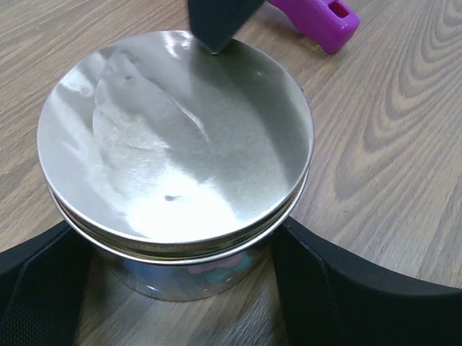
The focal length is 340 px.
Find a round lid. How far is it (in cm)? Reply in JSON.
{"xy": [172, 143], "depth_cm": 9.5}
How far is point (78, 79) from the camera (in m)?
0.108
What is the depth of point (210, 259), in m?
0.088
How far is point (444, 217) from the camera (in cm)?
15.8
